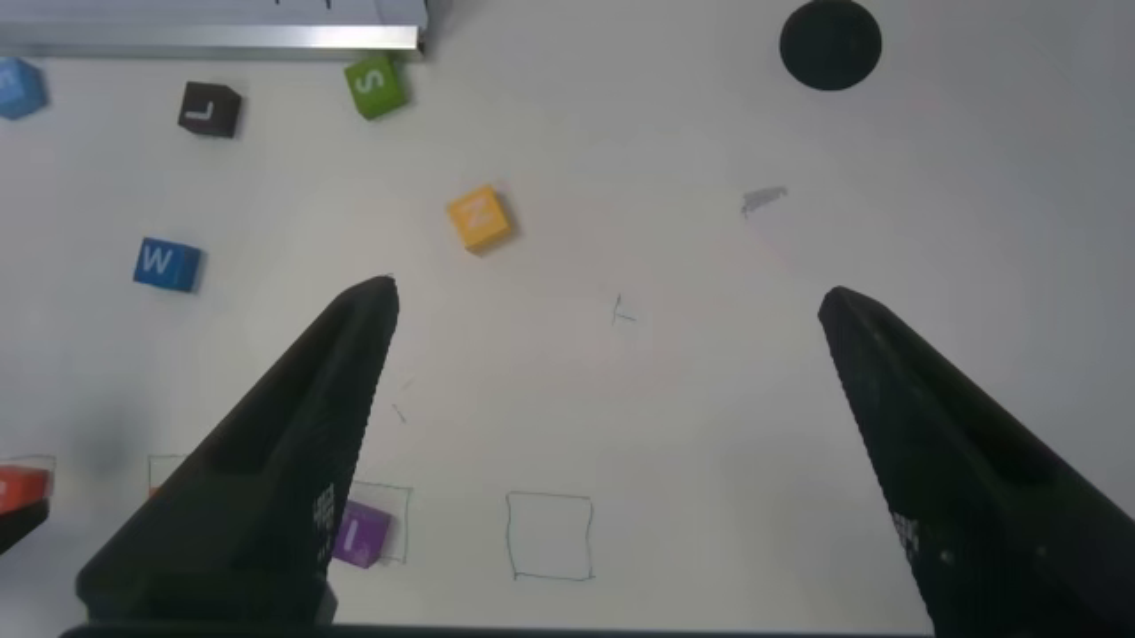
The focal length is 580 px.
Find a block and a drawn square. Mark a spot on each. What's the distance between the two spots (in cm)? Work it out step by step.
Block: pixel (210, 103), depth ≈ 36.4 cm
Drawn square: pixel (550, 516), depth ≈ 33.4 cm
Offset in the image plane ≈ 33.4 cm
Depth offset = 36.4 - 33.4 = 3.0 cm
Distance = sqrt(offset in the image plane^2 + depth offset^2) = sqrt(33.4^2 + 3.0^2) = 33.5 cm
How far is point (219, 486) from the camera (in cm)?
7.3
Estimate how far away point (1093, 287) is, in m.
0.317
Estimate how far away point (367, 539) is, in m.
0.329
